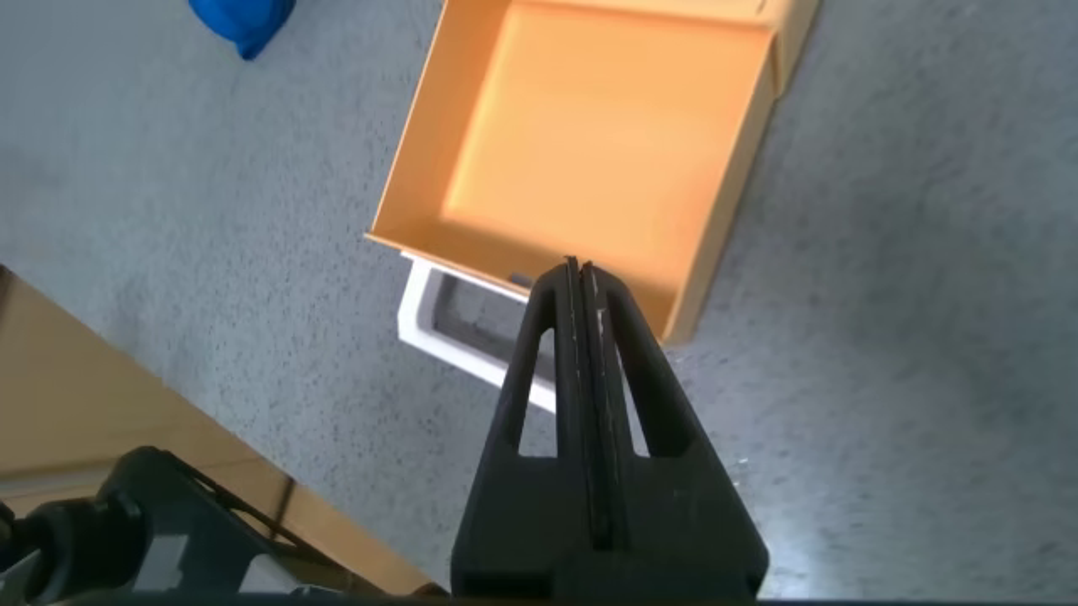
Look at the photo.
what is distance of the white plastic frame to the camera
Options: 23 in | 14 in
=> 14 in
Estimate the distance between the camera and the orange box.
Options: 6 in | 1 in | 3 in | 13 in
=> 13 in
